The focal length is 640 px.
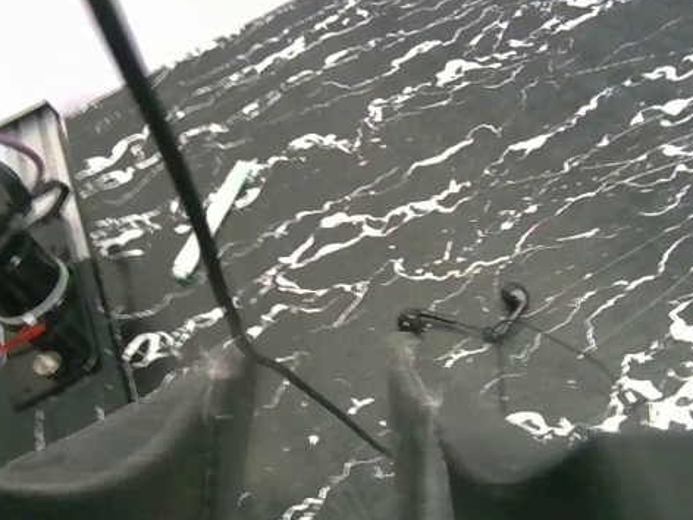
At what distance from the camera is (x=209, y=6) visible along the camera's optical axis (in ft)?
2.414

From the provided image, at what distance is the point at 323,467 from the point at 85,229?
0.335 metres

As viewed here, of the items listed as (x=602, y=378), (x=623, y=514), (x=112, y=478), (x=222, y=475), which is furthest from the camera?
(x=602, y=378)

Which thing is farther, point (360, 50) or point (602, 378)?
point (360, 50)

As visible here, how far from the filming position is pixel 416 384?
0.106 metres

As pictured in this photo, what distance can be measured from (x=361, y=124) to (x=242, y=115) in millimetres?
130

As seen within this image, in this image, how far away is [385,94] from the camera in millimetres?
581

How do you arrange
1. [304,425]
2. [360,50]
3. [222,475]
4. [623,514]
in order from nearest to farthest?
[623,514]
[222,475]
[304,425]
[360,50]

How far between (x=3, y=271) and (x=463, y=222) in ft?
1.096

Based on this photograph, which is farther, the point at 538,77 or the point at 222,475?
the point at 538,77

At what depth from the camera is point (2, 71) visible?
0.685 metres

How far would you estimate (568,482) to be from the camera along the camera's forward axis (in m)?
0.040

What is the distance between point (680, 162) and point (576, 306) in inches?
5.59

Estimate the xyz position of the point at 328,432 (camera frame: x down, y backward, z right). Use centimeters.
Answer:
(10.4, -38.3, -1.1)

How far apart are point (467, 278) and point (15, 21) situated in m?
0.547

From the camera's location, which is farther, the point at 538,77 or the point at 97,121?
the point at 97,121

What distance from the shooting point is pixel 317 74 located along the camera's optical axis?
24.85 inches

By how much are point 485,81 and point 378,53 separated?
125 millimetres

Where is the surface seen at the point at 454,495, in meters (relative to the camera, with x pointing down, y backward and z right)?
(0.023, -0.062, 0.011)

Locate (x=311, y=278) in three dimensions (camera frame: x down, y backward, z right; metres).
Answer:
(0.014, -0.465, -0.025)

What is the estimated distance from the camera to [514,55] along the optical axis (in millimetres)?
568

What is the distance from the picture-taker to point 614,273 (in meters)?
0.401

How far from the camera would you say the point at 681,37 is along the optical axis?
526mm
